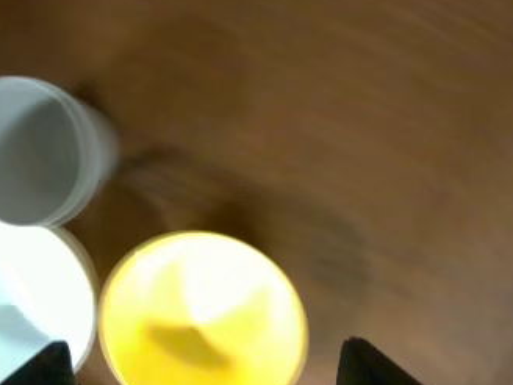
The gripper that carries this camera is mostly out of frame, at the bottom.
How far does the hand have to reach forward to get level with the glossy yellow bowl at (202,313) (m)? roughly 0.202 meters
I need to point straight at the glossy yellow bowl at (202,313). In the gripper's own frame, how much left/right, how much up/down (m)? 0.007 meters to the left, 0.157 meters down
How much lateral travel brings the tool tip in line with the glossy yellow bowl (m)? 0.007 meters to the left
